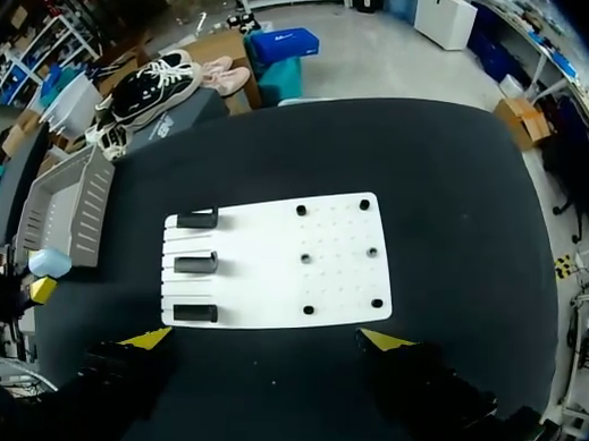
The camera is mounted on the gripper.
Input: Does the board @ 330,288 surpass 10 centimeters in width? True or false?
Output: True.
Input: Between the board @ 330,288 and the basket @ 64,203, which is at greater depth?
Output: The basket.
